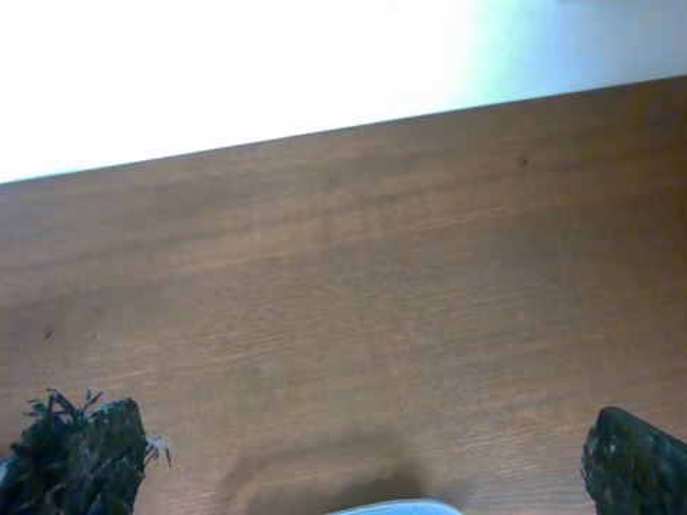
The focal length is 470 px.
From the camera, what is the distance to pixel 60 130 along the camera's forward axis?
48.0 cm

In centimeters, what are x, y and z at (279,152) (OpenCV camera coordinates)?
(-7.0, -11.7, 52.2)

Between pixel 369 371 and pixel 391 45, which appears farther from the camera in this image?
pixel 391 45

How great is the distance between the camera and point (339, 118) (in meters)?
0.522

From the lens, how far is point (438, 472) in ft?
1.227

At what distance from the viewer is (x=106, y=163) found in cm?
52.9

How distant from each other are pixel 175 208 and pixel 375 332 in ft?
0.819

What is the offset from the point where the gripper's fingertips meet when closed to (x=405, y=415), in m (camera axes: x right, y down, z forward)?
(0.048, 0.101, 0.300)

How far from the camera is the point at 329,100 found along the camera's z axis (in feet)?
1.636

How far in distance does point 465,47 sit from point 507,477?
1.319 feet

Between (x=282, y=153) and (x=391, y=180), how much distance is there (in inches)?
4.94

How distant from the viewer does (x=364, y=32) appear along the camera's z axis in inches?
16.97

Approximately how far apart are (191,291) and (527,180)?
364 mm

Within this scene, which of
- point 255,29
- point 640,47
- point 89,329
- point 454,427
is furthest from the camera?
point 640,47

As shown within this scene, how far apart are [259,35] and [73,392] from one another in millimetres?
359

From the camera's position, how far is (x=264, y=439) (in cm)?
39.5

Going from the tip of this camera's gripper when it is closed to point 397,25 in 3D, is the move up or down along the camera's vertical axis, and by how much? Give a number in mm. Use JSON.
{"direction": "up", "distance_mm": 252}

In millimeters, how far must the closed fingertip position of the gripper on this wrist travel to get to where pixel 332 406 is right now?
322

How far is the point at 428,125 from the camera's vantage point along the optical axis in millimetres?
527

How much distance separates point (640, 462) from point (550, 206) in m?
0.437

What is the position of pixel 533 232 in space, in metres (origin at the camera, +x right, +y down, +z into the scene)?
(0.193, -0.025, 0.460)

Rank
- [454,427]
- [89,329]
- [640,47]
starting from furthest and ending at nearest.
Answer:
[640,47], [89,329], [454,427]

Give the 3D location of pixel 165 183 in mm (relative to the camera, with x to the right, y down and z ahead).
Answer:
(-191, -80, 513)

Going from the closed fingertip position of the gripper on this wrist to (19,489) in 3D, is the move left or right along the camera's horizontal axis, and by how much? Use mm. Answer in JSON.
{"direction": "left", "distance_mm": 50}

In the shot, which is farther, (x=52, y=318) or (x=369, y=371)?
(x=52, y=318)

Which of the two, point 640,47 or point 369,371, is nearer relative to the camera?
point 369,371

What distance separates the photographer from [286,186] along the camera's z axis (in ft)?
1.644
